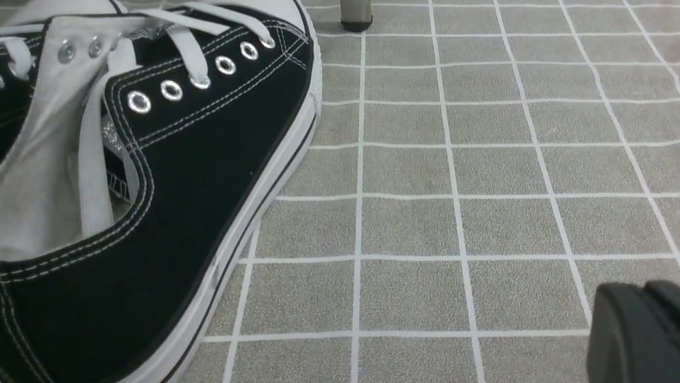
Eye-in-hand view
Q: How far away from the viewer does the shoes seen at (144, 169) sit? Answer in millimetres. Leave out the unit.
A: 234
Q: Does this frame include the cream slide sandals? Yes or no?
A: No.
